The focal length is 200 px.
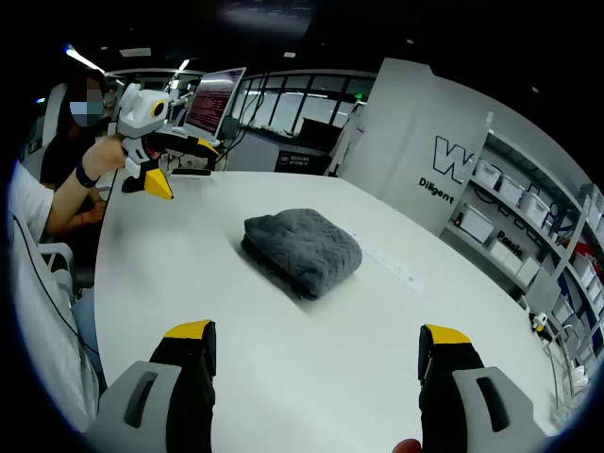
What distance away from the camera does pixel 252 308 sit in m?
0.26

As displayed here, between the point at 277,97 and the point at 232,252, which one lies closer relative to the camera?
the point at 232,252

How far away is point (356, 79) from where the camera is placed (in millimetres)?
2966

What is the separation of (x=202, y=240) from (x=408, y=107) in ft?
9.36

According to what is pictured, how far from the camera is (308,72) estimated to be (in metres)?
3.53

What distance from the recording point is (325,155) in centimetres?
262.0

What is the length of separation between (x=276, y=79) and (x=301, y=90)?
4.154ft

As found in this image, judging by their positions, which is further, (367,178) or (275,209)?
(367,178)

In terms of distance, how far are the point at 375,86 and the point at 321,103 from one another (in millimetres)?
1752

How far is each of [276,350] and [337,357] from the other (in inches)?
3.23

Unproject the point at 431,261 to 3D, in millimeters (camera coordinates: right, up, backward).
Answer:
(406, -91, -603)

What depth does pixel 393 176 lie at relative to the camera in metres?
2.49

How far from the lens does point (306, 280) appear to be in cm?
28.1

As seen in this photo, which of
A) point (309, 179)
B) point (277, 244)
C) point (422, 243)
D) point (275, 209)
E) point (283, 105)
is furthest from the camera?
point (283, 105)

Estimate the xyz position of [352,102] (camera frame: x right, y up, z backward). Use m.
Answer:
(0.730, 2.556, -3.162)

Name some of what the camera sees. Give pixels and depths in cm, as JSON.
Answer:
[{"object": "dark grey folded towel", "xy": [304, 250], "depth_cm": 31.3}, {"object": "monitor", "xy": [212, 99], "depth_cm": 47.5}, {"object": "white table", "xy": [179, 274], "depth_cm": 25.1}, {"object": "grey lettered wall panel", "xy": [453, 160], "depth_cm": 195.1}, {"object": "pale strip", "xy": [387, 260], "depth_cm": 50.5}]

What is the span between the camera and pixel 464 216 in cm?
171.3

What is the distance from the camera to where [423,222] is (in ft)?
7.82
